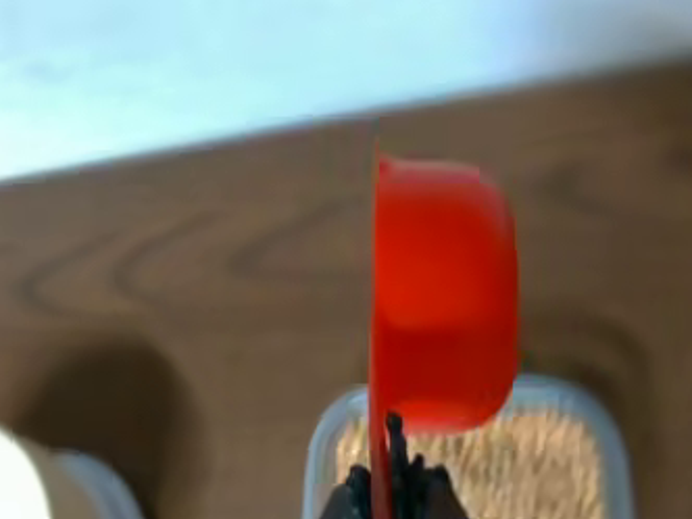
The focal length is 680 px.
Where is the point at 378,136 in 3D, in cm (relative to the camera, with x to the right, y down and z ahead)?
(2.4, -8.9, 49.6)

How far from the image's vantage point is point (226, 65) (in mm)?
457

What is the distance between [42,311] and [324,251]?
0.24 m

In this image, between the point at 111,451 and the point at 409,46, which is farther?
the point at 111,451

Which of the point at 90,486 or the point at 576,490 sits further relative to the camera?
the point at 90,486

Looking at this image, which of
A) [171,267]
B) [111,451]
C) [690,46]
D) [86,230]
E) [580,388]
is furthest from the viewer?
[86,230]

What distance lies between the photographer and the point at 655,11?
403 millimetres

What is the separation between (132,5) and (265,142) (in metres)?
0.15

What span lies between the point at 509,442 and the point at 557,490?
0.109 feet

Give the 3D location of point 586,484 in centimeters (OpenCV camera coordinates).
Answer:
(11.9, 11.1, 32.3)

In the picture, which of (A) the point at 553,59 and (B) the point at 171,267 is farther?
(B) the point at 171,267

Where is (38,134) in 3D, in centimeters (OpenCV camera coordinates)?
(-23.9, -9.7, 54.0)

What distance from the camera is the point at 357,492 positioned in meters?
0.08

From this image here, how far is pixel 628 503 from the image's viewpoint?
302 millimetres

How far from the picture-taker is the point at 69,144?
554mm

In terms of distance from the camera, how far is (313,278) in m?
0.48

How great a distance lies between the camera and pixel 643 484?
363mm

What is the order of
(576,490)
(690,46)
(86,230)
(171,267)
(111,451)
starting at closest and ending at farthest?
1. (576,490)
2. (690,46)
3. (111,451)
4. (171,267)
5. (86,230)

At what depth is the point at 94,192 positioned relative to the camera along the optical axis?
57.1cm

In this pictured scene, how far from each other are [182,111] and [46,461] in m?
0.26

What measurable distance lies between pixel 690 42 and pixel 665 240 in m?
0.13

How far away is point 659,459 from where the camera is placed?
36.5cm

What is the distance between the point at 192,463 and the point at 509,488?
0.23m
